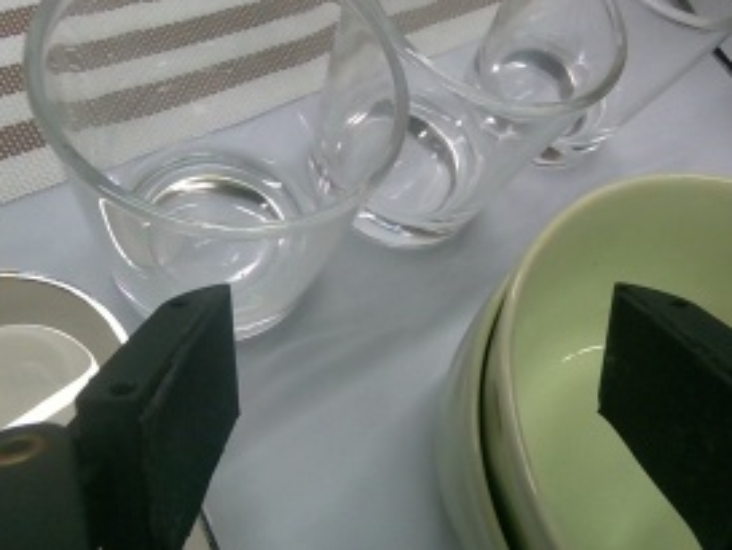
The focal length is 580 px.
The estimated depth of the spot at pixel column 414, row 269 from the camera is 20.8 centimeters.
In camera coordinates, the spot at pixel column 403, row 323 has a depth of 19.8 centimeters.
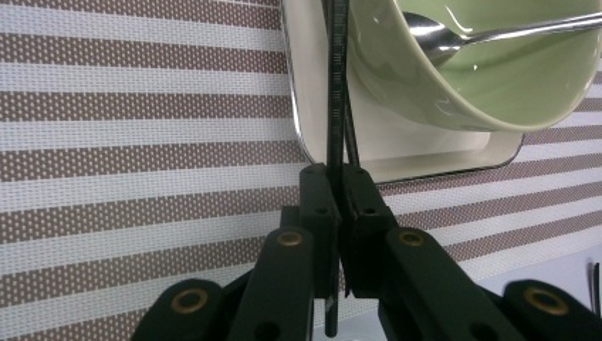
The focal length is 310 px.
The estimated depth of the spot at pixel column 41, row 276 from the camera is 11.6 centimeters.
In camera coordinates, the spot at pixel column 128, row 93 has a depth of 13.0 centimeters.
